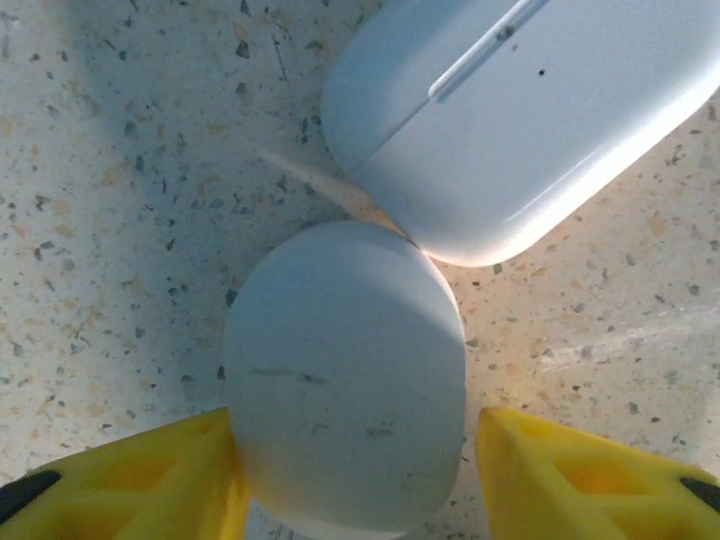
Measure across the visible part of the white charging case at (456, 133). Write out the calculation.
Physical span ~ 5.3 cm
Endpoints: (325, 133), (667, 133)
Span in the image = 667 - 325 = 342 px
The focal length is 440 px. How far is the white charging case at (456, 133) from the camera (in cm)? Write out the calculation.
Depth = focal length * physical span / span in the image = 440 * 5.3 / 342 = 6.8 cm
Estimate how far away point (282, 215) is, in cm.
8.9
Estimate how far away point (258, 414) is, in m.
0.07
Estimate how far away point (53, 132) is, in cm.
8.7
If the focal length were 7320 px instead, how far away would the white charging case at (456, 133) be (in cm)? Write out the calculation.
Depth = focal length * physical span / span in the image = 7320 * 5.3 / 342 = 113.4 cm
